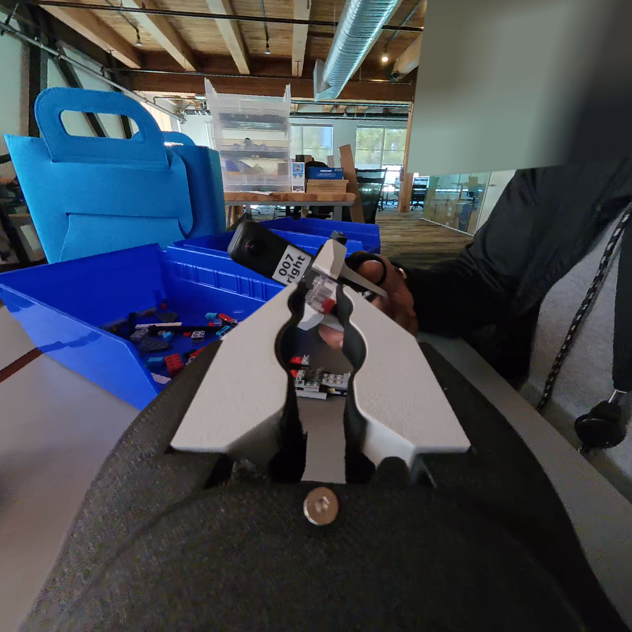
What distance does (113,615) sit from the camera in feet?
0.13

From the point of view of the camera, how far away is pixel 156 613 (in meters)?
0.04

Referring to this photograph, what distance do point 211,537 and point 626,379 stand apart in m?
0.34

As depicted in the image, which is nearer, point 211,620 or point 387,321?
point 211,620

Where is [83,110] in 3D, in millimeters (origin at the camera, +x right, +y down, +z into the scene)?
(-361, -319, 444)

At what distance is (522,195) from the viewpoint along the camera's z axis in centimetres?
35.3

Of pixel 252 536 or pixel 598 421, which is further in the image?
pixel 598 421

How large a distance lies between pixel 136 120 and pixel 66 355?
0.39m

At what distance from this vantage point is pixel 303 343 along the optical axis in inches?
15.86

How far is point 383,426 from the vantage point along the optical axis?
0.221 ft

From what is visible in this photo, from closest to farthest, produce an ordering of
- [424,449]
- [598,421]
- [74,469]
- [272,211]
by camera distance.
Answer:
[424,449] < [74,469] < [598,421] < [272,211]

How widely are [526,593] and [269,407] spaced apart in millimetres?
56

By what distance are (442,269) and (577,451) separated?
26.2cm

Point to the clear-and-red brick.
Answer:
(321, 297)

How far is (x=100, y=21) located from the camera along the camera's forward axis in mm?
5002

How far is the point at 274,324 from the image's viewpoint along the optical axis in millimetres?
102

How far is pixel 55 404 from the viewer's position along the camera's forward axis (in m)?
0.29

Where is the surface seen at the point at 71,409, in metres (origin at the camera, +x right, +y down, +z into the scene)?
(-0.244, 0.093, 0.286)
